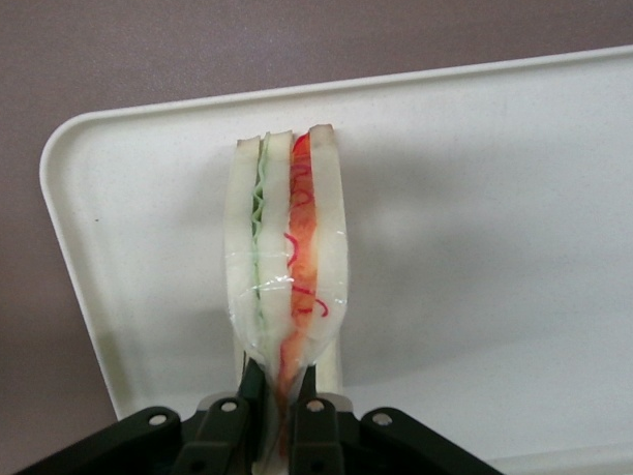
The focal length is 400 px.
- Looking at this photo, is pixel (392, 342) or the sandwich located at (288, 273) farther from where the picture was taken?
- Pixel (392, 342), by depth.
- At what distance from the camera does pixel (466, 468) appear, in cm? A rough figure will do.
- Somewhere near 9 centimeters.
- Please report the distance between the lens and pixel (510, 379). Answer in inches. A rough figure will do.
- The camera is 10 inches from pixel (510, 379).
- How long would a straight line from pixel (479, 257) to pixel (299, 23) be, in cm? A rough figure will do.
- It comes to 15 centimeters.
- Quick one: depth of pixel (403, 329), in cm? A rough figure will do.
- 24 centimeters or so.
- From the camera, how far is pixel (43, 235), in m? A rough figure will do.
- Roughly 0.21 meters from the viewpoint.
